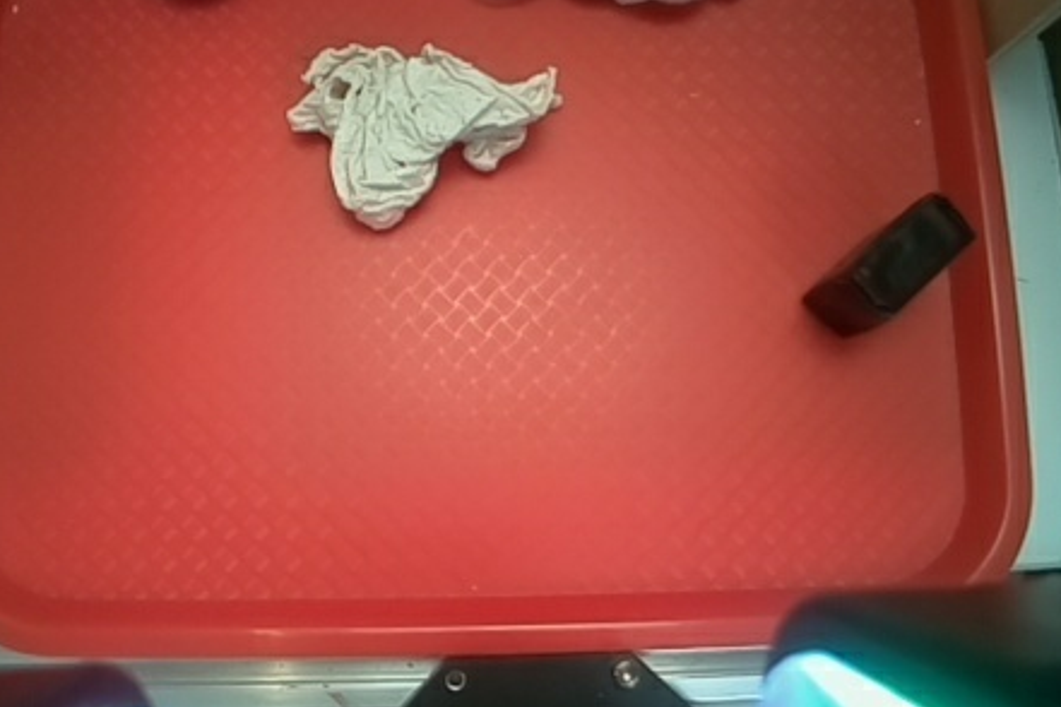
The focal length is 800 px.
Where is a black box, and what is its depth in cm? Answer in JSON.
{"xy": [891, 263], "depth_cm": 25.6}
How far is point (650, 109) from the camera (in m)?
0.301
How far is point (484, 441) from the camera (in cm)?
28.9
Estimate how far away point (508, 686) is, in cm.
26.1
